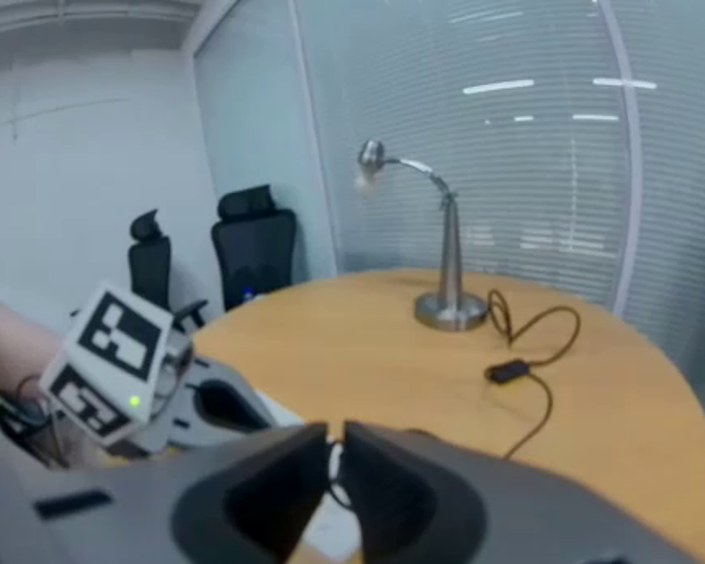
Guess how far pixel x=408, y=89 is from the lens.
roughly 71.4 cm
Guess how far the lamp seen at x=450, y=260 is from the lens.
roughly 45.7 cm
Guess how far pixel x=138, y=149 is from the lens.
roughly 126.6 cm
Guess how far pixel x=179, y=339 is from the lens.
roughly 16.2 cm
